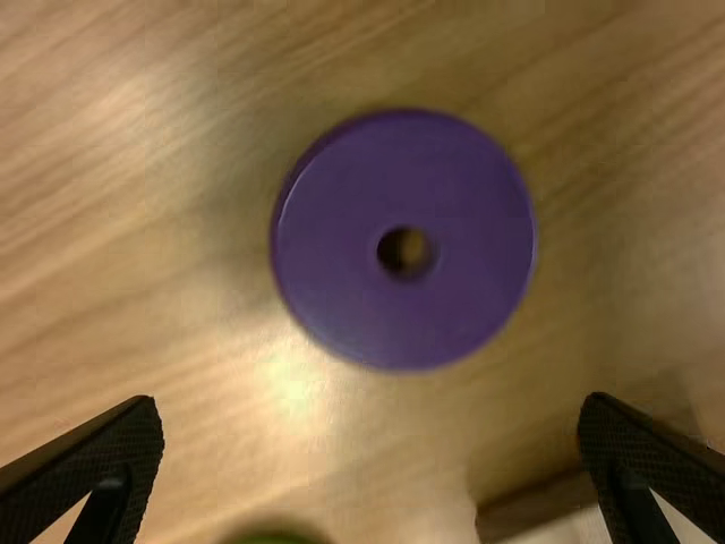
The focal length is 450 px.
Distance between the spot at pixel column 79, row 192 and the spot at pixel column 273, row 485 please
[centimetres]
11.9 cm
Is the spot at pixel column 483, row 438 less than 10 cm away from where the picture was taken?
No
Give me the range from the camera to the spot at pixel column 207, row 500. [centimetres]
16.3 cm
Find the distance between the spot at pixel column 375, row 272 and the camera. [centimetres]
12.1 cm
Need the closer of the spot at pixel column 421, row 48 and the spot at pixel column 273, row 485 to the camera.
The spot at pixel column 421, row 48
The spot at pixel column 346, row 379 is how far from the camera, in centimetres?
15.1 cm
